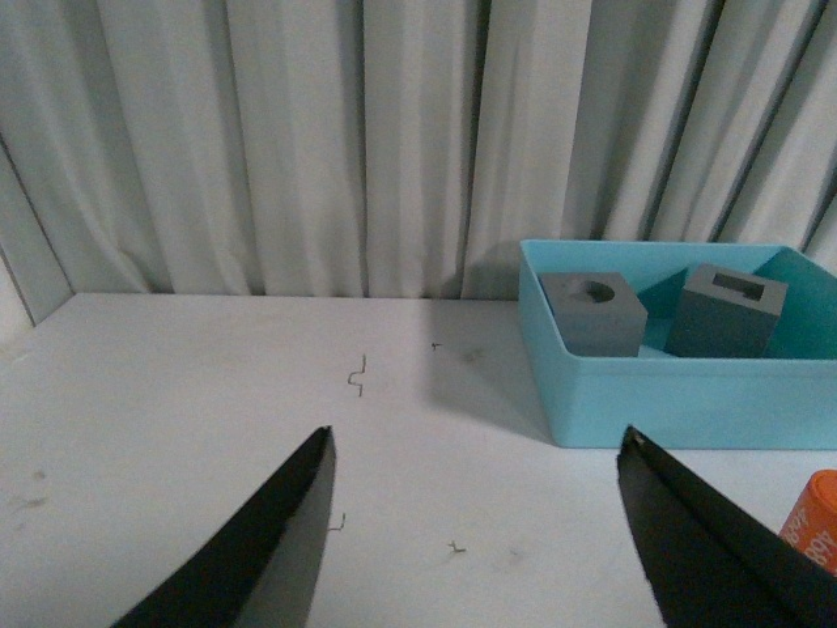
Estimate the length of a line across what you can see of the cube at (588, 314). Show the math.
Actual span ~ 8.7 cm
Endpoints: (553, 314), (646, 314)
Span in pixels = 646 - 553 = 93 px
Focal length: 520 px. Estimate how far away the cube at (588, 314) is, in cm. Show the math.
Distance from the camera = focal length * actual span / span in pixels = 520 * 8.7 / 93 = 48.6 cm
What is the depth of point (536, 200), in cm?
59.4
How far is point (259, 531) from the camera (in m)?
0.071
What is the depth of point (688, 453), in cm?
45.5
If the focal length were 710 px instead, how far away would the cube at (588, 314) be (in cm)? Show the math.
Distance from the camera = focal length * actual span / span in pixels = 710 * 8.7 / 93 = 66.4 cm
